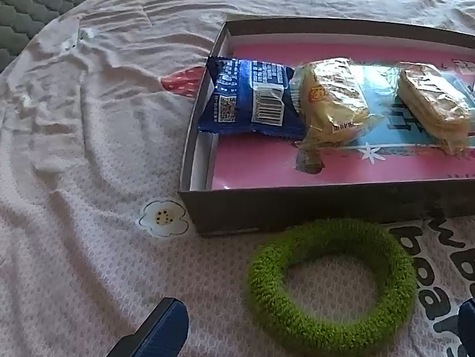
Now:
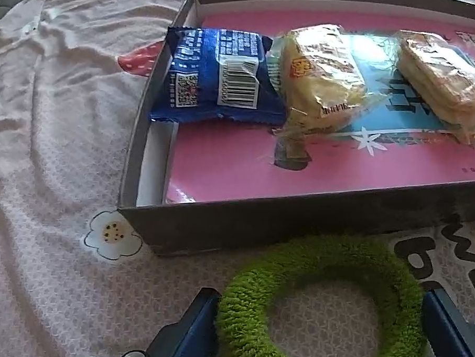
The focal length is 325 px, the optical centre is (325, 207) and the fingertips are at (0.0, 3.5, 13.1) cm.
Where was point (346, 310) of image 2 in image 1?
[349, 276]
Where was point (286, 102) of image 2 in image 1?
[305, 120]
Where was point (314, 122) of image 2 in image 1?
[327, 136]
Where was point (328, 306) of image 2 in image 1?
[334, 274]
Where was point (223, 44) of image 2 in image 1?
[255, 74]
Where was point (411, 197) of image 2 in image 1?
[404, 196]
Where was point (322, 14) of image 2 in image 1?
[336, 46]
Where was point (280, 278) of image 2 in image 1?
[294, 248]
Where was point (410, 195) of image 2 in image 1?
[403, 195]
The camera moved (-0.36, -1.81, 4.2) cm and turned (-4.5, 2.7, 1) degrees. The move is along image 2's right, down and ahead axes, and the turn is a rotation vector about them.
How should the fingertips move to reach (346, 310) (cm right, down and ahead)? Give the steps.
In image 1: (349, 276)
Lens distortion: small
Without the rotation = (349, 276) rotated by (4.5, -2.7, -1) degrees = (334, 249)
Shift in y = 249 - 310 = -61 px
Pixels from centre = 249 - 207 = 42 px
Depth = (focal length * move down - pixels from centre * move ahead) / shift = (325 * (-1.81) - 42 * 4.2) / (-61) = (-588.25 - 176.4) / (-61) = -764.65 / (-61) = 12.5 cm
Right of the camera = (x - centre x) * depth / focal length = (346 - 325) * 12.5 / 325 = 0.8 cm
Down from the camera = (y - centre y) * depth / focal length = (310 - 207) * 12.5 / 325 = 4.0 cm
Offset = (right, down, depth) - fingertips = (0.8, 4.0, 12.5) - (0.0, 3.5, 13.1) = (0.8, 0.5, -0.6) cm
Between the fingers? yes
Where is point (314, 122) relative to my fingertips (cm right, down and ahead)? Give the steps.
In image 1: (327, 136)
Lens distortion: too large to triangulate
Depth: about 15.4 cm
Right of the camera = (x - centre x) * depth / focal length = (314 - 325) * 15.4 / 325 = -0.5 cm
Down from the camera = (y - centre y) * depth / focal length = (122 - 207) * 15.4 / 325 = -4.0 cm
Offset = (right, down, depth) - fingertips = (-0.5, -4.0, 15.4) - (0.0, 3.5, 13.1) = (-0.5, -7.5, 2.3) cm
Between the fingers? no
